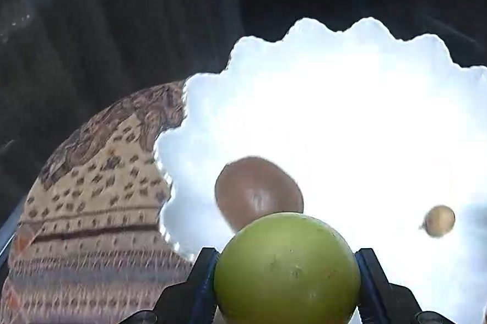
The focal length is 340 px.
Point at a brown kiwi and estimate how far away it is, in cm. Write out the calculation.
Location: (259, 193)
Edge pixels: (215, 202), (292, 178)
Apparent size = √((292 - 215)² + (202 - 178)²) = 81 px
True size ≈ 5.3 cm
Depth = focal length × true size / apparent size = 340 × 5.3 / 81 = 22.2 cm
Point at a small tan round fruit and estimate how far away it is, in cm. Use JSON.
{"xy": [439, 220], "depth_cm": 22.3}
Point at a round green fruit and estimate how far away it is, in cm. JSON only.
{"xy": [287, 283], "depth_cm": 8.8}
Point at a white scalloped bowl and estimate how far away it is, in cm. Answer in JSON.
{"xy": [400, 104], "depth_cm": 29.8}
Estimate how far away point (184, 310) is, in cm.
8.0
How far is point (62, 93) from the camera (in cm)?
34.6
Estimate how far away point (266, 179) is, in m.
0.22
